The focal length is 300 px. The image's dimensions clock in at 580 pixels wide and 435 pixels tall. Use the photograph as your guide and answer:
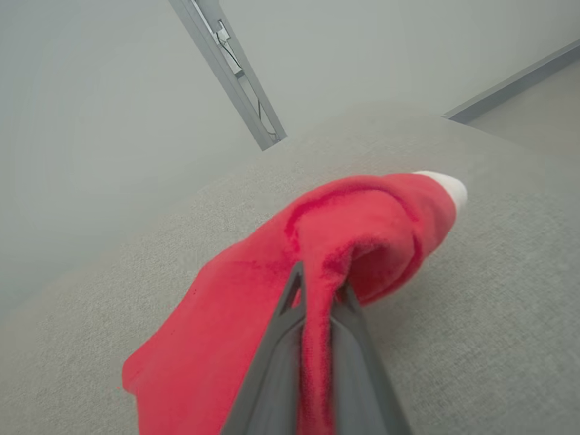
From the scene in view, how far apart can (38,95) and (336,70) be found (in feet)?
1.851

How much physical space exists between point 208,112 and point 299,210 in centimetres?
60.0

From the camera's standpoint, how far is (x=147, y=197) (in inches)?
27.53

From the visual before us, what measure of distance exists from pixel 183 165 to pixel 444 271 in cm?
62.5

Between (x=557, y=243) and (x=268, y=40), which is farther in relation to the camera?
(x=268, y=40)

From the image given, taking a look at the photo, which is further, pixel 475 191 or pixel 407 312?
pixel 475 191

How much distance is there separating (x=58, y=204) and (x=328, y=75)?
0.635m

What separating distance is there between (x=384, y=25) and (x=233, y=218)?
58.4cm

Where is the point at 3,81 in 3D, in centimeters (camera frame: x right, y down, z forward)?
(-48.3, -22.9, 53.8)

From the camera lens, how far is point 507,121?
76.0cm

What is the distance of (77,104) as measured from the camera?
584 mm

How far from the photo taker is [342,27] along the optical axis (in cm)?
63.4

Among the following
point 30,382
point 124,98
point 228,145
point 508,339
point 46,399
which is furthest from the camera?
point 228,145

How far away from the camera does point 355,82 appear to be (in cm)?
69.6

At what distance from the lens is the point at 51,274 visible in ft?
2.368

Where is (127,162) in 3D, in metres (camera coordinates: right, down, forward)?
(-0.334, -0.112, 0.653)

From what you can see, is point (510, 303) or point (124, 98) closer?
point (510, 303)

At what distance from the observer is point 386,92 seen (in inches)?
28.54

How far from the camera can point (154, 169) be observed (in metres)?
0.674

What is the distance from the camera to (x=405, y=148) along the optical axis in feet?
0.932

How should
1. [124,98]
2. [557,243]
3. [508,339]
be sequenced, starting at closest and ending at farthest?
1. [508,339]
2. [557,243]
3. [124,98]

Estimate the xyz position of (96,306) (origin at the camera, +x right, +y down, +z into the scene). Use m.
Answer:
(-0.203, 0.094, 0.321)

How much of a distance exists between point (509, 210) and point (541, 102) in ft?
2.693
